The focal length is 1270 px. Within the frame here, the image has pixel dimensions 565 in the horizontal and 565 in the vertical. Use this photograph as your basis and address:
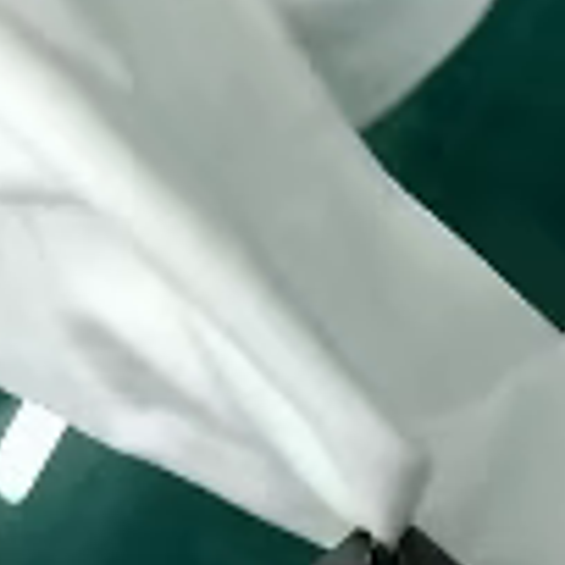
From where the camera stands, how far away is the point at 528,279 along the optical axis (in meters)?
0.48

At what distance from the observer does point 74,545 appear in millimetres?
597

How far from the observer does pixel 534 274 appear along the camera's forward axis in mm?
479

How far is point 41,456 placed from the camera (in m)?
0.63

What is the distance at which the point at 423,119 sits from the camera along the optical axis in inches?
20.99

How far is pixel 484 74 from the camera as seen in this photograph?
52.1 centimetres

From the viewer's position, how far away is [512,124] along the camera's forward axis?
1.661ft
